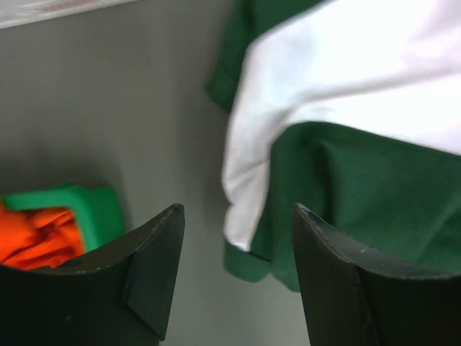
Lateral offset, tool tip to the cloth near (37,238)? Looks like 5.8 inches left.
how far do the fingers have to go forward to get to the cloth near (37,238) 0.6 inches in the pointing direction.
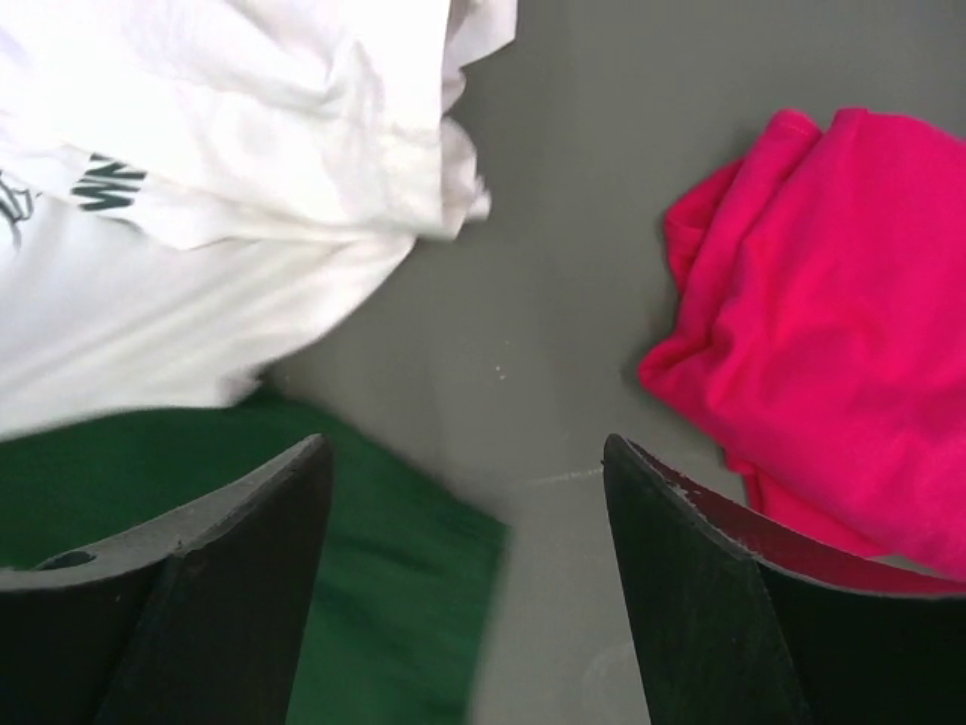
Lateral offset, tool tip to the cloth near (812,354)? Looks like 6.1 inches right.
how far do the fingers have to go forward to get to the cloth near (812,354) 3.8 inches in the pointing direction.
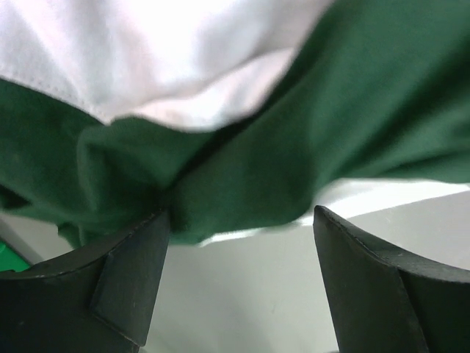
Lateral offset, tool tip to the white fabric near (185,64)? Looks like 0.8 inches left.
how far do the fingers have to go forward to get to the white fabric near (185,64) 0.6 inches in the pointing direction.
